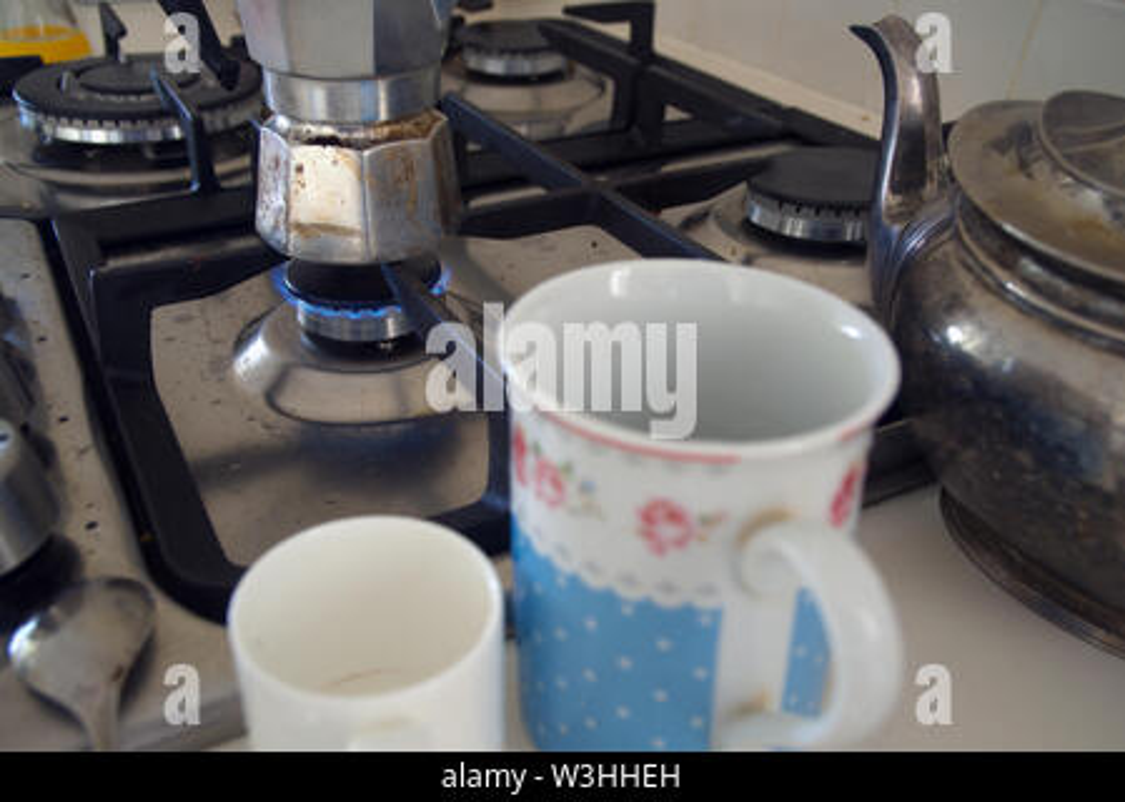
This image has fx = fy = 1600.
Which of the kettle spout and the metal utensil seen at <86, 650> is the camera farther from? The more distant is the kettle spout.
How far into the scene is the point at <404, 417>, counting from the camera (mm)? Somewhere near 516 mm.
In this photo, does the burner cap seen at <126, 101> lie less than 2000 mm from the point the shot was taken from? yes
Would you say the point at <747, 677> or the point at <311, 179> is farther from the camera? That's the point at <311, 179>.
